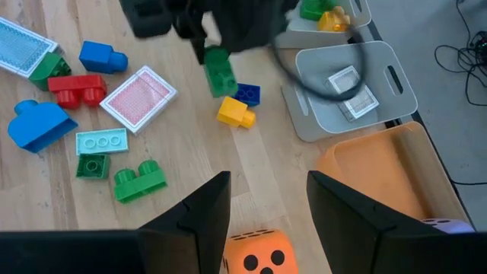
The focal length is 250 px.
sideways move needed to align with the yellow block at [234, 113]? Left 1.0 inches.
How far up or down in the gripper frame must the TCP shift to be aligned with the rounded orange die at [256, 255]? Down 6.5 inches.
Compute the depth of the rounded orange die at [256, 255] in camera coordinates. 10.9 inches.
how far ahead of the gripper tips is the yellow block at [234, 113] along its axis 10.6 inches.
